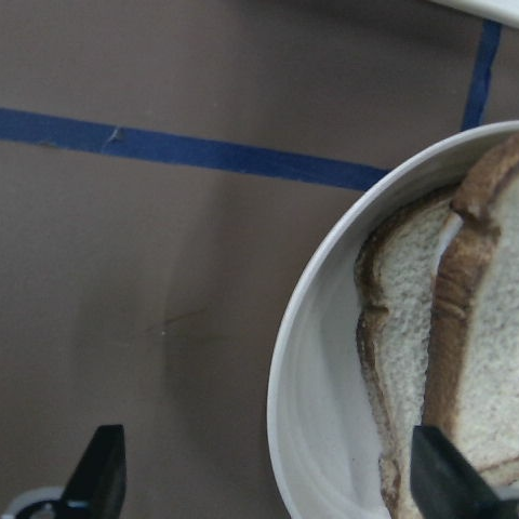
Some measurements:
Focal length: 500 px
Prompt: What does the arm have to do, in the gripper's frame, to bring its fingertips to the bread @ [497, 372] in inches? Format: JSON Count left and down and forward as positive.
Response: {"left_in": -3.4, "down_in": -0.6, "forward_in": 0.9}

